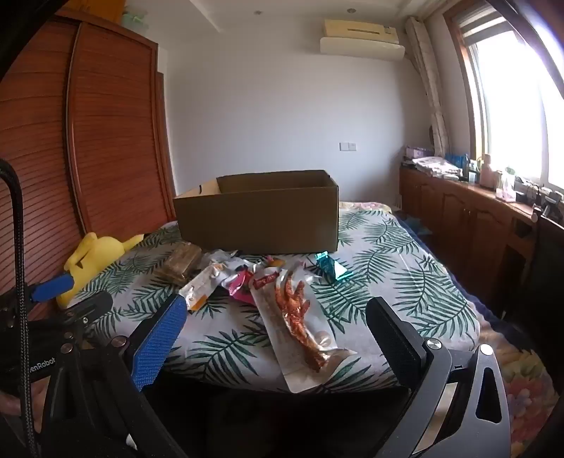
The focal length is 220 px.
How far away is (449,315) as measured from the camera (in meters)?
0.197

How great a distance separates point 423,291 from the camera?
0.253 meters

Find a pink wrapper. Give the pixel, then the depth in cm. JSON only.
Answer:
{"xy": [240, 287], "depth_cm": 29.1}

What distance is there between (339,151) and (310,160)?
32.3 centimetres

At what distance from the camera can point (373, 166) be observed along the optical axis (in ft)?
6.708

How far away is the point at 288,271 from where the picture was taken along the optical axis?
0.918 ft

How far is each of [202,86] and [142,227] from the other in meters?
1.743

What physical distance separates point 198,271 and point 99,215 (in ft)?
2.668

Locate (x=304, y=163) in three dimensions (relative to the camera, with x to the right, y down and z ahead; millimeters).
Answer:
(286, -720, 2129)

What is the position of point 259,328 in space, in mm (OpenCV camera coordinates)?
(-20, 110, 236)

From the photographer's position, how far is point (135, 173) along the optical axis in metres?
1.028

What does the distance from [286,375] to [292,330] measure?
1.88 inches

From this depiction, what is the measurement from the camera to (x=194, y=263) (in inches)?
14.09

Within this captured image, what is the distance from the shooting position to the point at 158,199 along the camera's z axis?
4.160 ft

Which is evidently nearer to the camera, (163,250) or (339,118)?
(163,250)

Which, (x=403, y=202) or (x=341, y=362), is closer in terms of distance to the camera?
(x=341, y=362)

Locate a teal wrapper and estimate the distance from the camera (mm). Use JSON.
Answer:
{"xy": [330, 266], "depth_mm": 324}

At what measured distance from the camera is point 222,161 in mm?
2199
